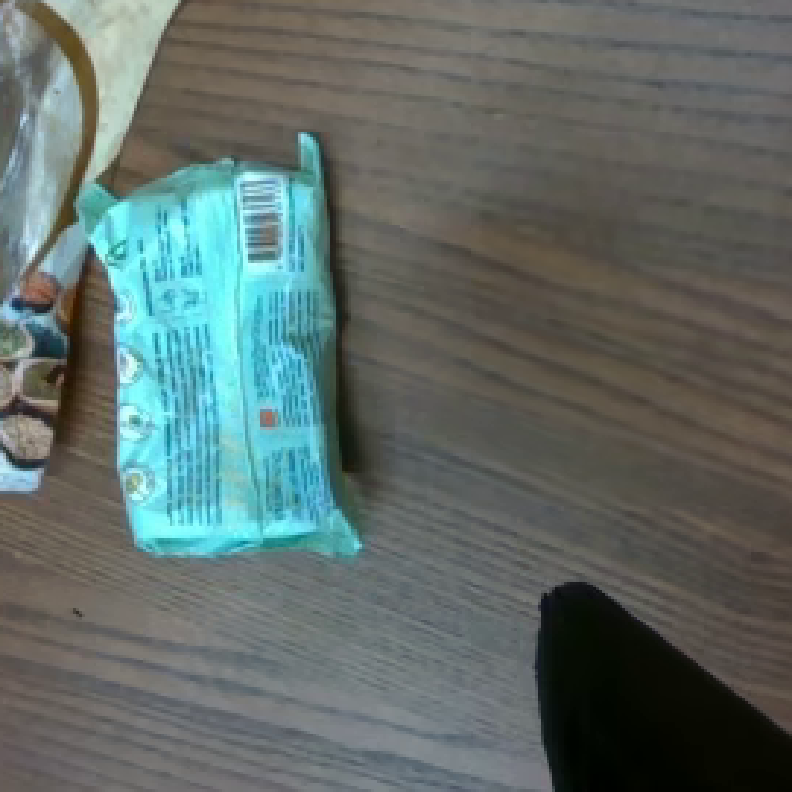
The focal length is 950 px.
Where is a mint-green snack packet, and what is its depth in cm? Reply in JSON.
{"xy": [208, 244], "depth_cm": 28.2}
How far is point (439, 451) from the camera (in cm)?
29.4
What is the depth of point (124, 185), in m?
0.310
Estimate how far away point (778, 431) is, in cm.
26.5
